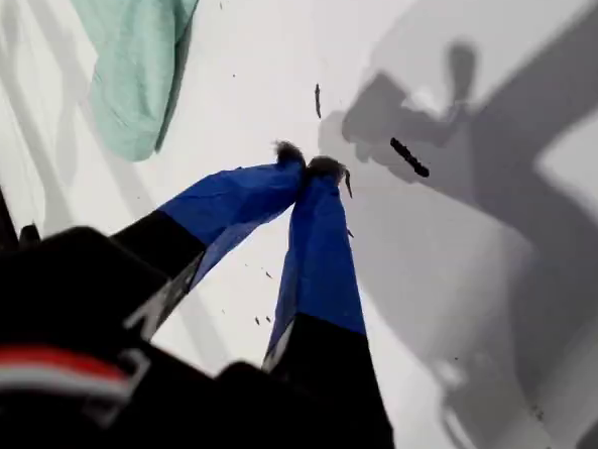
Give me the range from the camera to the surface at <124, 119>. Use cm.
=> The surface at <124, 119> sits about 30.1 cm away.
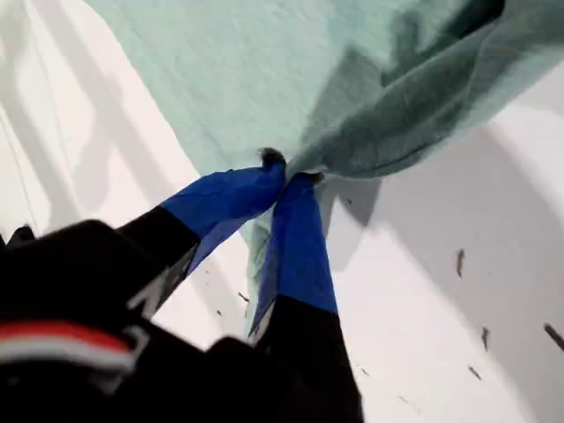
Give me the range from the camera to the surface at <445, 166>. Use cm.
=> The surface at <445, 166> sits about 20.0 cm away.
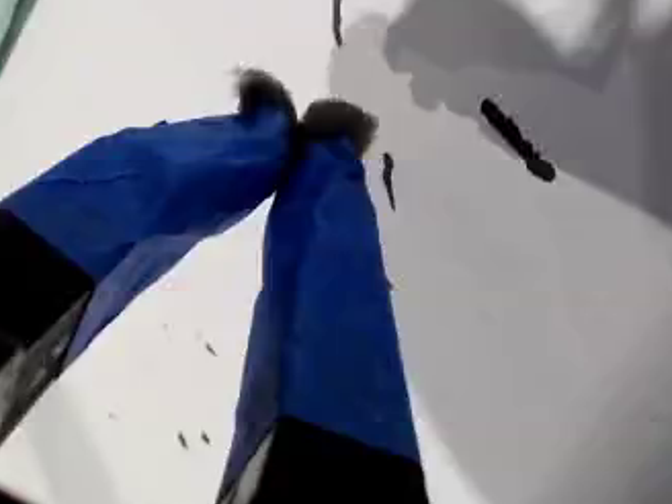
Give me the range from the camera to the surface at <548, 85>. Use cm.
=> The surface at <548, 85> sits about 16.6 cm away.
